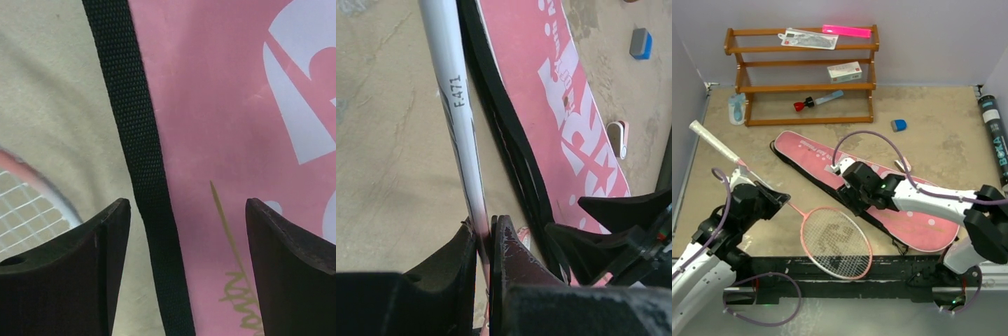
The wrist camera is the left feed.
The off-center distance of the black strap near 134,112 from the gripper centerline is 0.03 metres to the left.
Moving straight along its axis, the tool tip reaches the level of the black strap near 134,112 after 0.03 metres.
